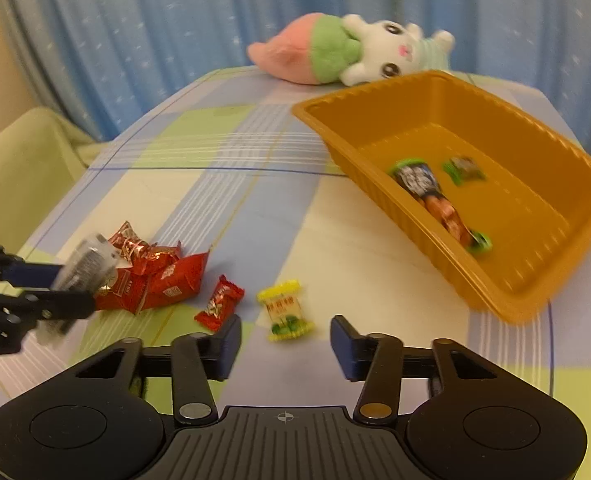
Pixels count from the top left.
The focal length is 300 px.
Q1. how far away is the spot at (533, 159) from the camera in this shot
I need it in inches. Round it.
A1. 9 inches or so.

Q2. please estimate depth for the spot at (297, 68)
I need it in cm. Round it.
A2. Close to 44 centimetres.

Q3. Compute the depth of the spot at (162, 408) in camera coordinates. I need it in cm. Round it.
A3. Estimated at 17 centimetres.

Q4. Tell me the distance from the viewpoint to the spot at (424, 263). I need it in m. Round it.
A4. Depth: 0.22 metres.

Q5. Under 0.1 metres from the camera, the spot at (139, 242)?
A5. nope

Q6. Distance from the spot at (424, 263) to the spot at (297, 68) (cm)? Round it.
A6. 38 centimetres or so.

